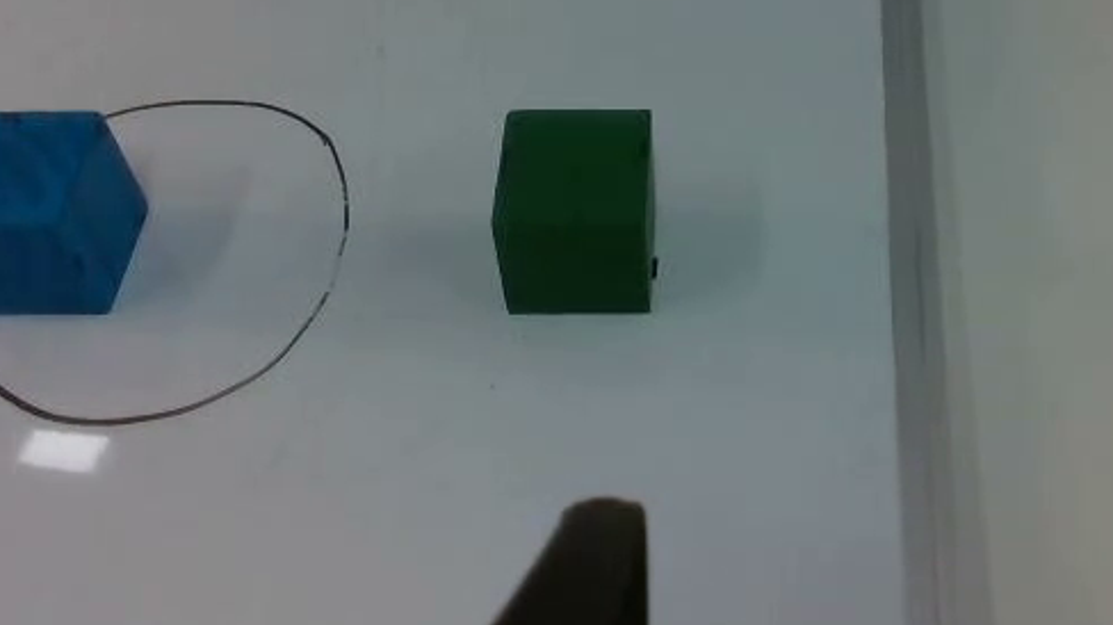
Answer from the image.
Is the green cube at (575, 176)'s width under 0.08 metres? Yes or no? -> Yes.
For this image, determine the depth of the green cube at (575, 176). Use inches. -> ~17.6 inches.
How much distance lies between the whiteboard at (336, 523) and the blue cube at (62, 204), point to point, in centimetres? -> ~13.5 centimetres.
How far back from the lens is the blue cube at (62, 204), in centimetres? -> ~44.4 centimetres.
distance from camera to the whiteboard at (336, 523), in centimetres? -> ~42.5 centimetres.
